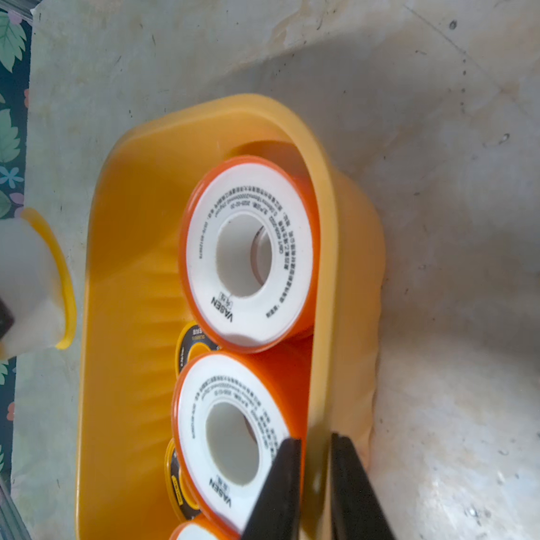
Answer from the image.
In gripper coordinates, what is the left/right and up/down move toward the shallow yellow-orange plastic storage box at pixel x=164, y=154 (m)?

Left by 0.065 m and up by 0.069 m.

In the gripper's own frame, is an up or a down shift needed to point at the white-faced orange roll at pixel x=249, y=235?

Up.

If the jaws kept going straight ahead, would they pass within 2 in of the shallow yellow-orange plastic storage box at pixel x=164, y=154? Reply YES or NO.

NO.

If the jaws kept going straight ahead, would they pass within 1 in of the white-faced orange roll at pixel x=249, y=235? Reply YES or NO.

NO.

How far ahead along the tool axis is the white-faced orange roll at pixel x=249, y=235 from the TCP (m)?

0.068 m.

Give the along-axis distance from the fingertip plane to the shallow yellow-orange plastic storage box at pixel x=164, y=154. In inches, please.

3.6 in.

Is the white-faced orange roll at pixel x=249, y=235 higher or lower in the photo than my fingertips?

Higher.

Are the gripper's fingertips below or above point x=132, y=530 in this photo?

Above.

